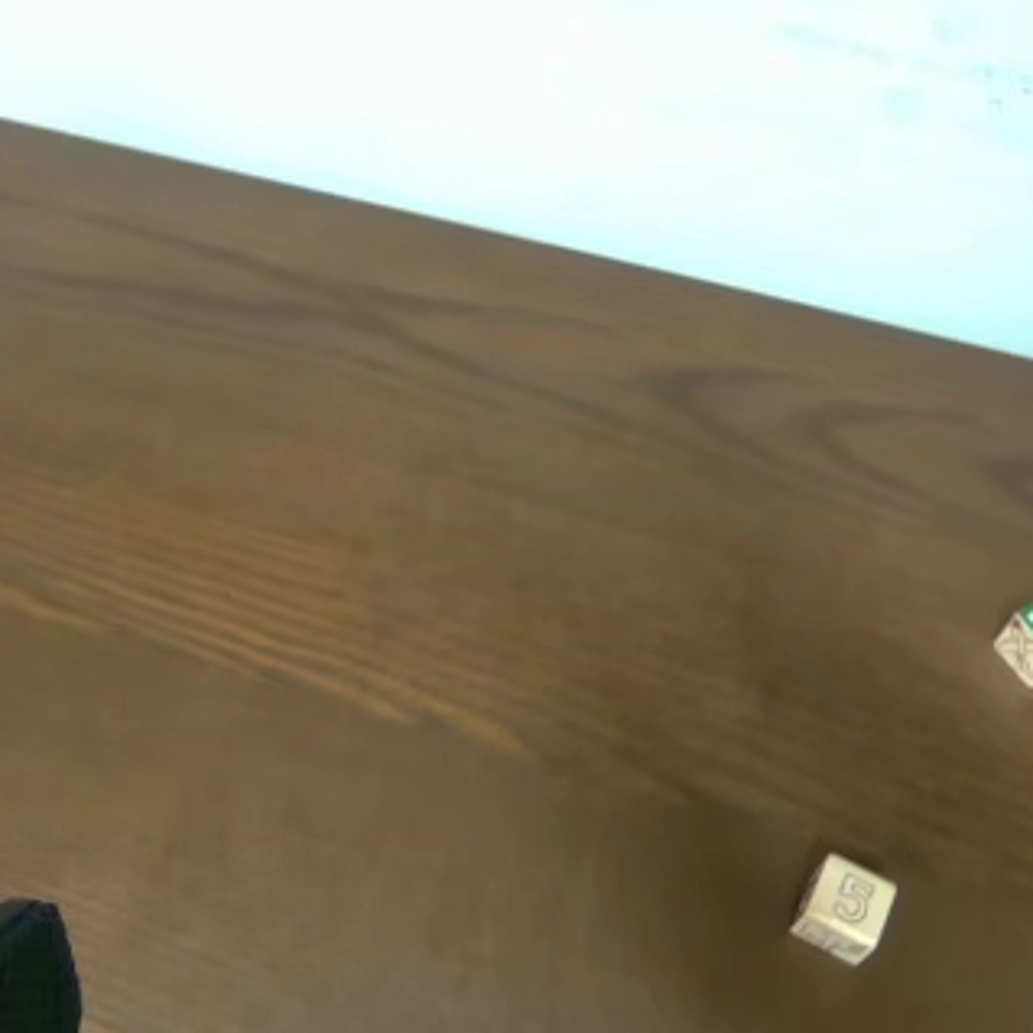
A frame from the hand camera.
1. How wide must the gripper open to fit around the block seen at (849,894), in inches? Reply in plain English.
The block seen at (849,894) is approximately 1.3 inches in width.
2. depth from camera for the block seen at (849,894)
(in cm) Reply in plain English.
The block seen at (849,894) sits 42.8 centimetres from the camera.
